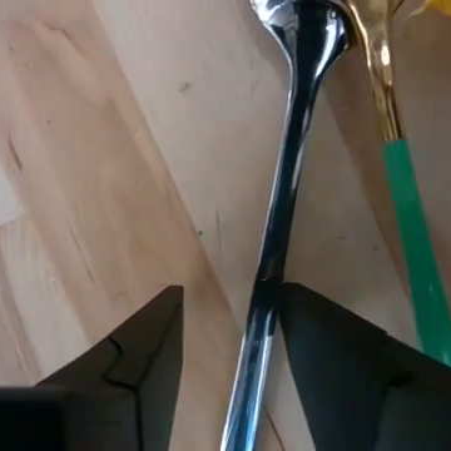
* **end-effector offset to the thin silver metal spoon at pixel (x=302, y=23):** 1.3 cm right, 6.8 cm up, 0.2 cm forward
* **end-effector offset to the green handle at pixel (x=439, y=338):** 4.7 cm right, 0.1 cm down, 1.6 cm back
